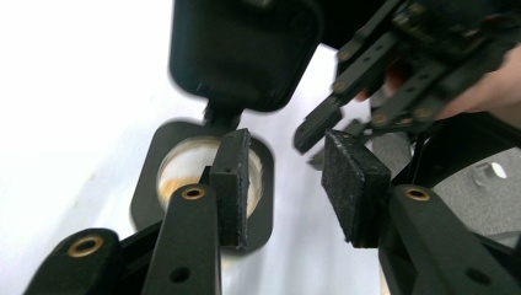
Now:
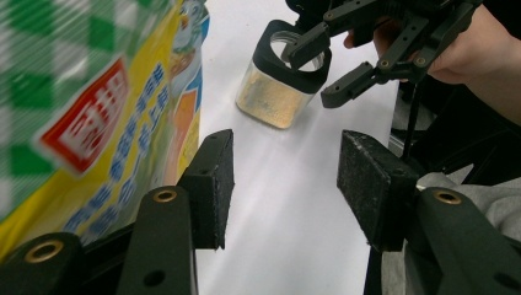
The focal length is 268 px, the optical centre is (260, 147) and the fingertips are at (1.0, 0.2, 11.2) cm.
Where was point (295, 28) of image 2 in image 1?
[207, 129]
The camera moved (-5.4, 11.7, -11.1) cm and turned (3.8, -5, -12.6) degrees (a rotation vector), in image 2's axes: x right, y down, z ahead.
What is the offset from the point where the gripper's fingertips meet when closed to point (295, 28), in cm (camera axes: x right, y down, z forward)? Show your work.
In image 1: (207, 129)
Lens distortion: small
Corrected for the turn = (207, 129) rotated by (-3.8, 5, 12.6) degrees = (234, 138)
Parallax in y = 138 − 28 = 110 px
Pixels from centre = 138 − 147 = -9 px
Depth = (focal length × move down − pixels from centre × move ahead) / parallax = (268 × 11.7 − (-9) × (-11.1)) / 110 = (3135.6 − 99.9) / 110 = 3035.7 / 110 = 27.6 cm
Right of the camera = (x − centre x) × depth / focal length = (295 − 260) × 27.6 / 268 = 3.6 cm
Down from the camera = (y − centre y) × depth / focal length = (28 − 147) × 27.6 / 268 = -12.3 cm
Offset = (right, down, depth) − fingertips = (3.6, -12.3, 27.6) − (1.0, 0.2, 11.2) = (2.6, -12.5, 16.4) cm
Between the fingers? no
